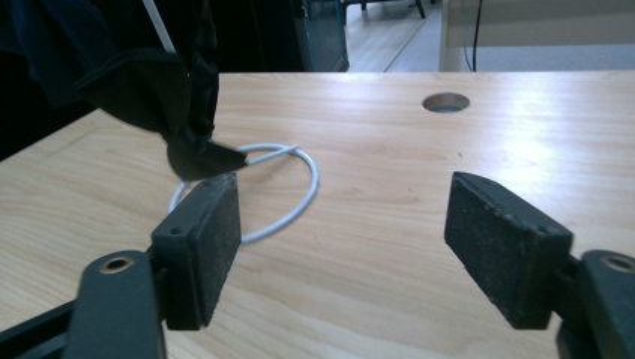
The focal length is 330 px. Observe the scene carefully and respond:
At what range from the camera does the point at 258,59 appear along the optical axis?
138.3 centimetres

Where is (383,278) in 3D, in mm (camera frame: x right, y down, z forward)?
(41, 61, 202)

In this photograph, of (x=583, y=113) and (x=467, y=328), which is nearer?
(x=467, y=328)

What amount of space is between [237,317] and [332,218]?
0.313 ft

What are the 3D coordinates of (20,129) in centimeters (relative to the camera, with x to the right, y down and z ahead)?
(-76.0, -12.7, 82.8)

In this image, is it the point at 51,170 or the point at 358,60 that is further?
the point at 358,60

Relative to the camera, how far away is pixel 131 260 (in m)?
0.07

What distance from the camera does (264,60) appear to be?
1.44m

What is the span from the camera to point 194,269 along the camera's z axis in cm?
6.9

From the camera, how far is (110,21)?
0.16 m

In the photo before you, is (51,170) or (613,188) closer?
(613,188)

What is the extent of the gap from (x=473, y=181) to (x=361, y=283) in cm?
12.8

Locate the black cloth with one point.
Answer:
(141, 81)

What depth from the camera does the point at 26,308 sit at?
0.23 metres

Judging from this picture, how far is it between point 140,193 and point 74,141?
22.6 cm

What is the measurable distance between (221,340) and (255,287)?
0.04 metres

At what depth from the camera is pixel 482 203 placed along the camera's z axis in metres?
0.08

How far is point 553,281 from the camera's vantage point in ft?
0.23
